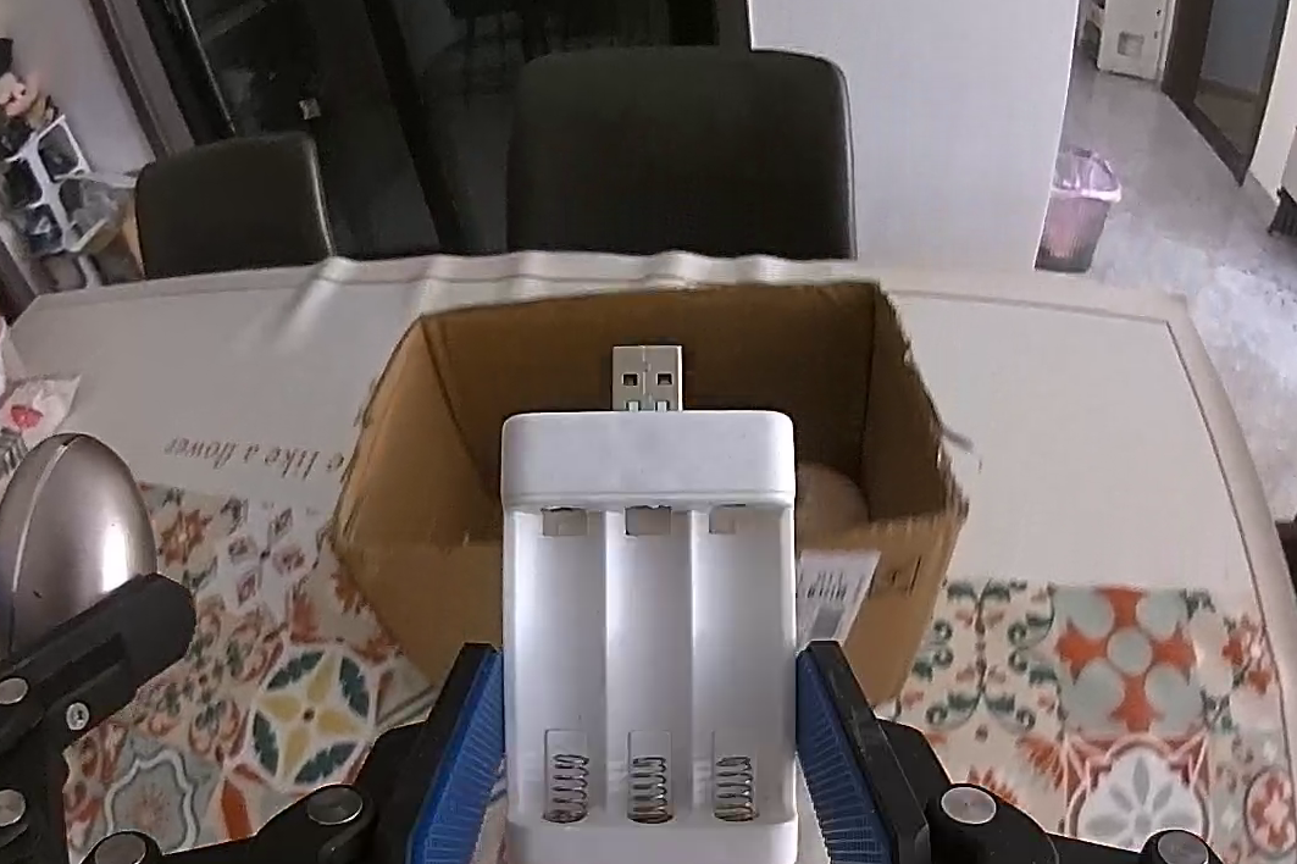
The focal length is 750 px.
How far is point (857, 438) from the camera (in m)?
0.409
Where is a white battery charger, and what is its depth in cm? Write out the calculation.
Position in the image: (648, 520)
Edge pixels: (504, 621), (794, 619)
Apparent span = sqrt((794 - 504)**2 + (621 - 619)**2) = 290 px
Actual span ~ 4.5 cm
Distance = focal length * actual span / apparent span = 750 * 4.5 / 290 = 11.6 cm
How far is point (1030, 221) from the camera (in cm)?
134.7
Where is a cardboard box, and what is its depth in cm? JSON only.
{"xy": [824, 350], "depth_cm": 36.7}
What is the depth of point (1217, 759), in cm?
29.7
